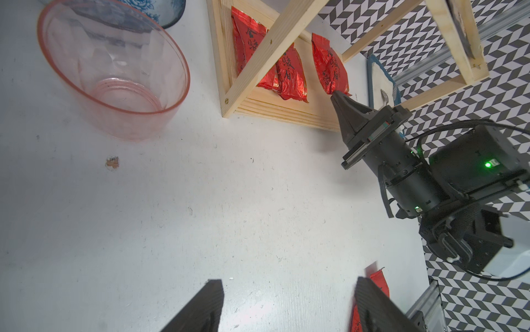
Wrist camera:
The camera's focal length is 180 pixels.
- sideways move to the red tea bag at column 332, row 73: right 8 cm
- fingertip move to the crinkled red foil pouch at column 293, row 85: right 2 cm; up 8 cm; forward 25 cm
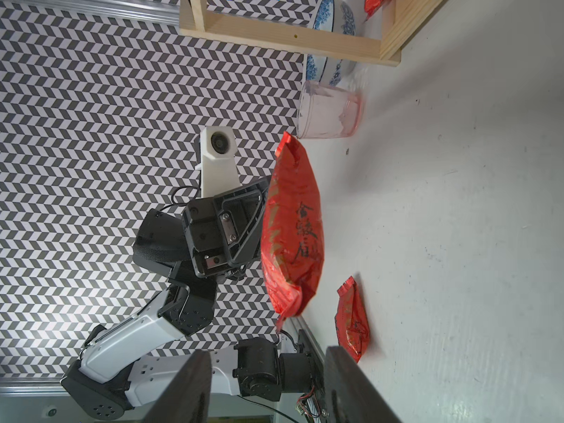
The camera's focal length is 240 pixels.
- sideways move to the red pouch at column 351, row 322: right 11 cm
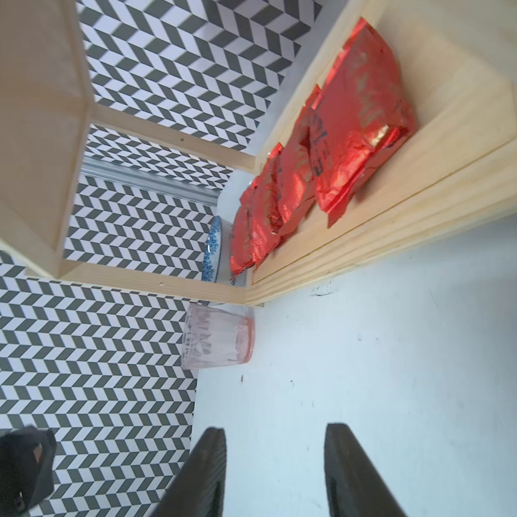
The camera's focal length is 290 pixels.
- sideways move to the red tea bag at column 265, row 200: right 1 cm
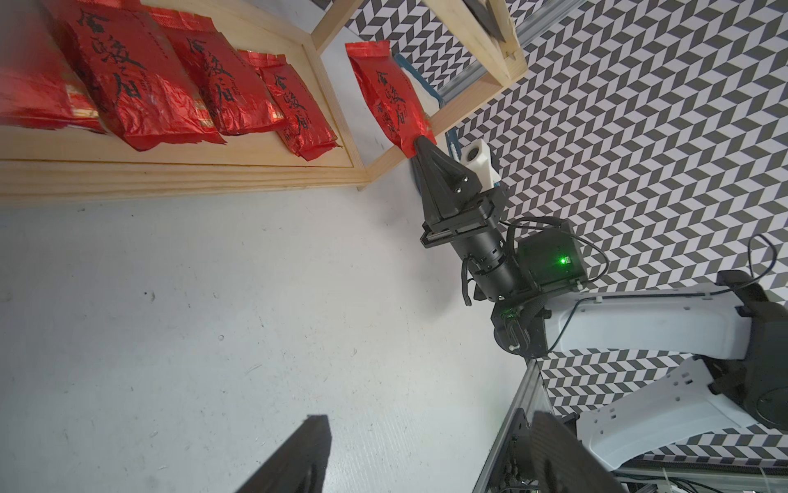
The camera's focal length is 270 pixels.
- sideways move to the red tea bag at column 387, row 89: left 3 cm
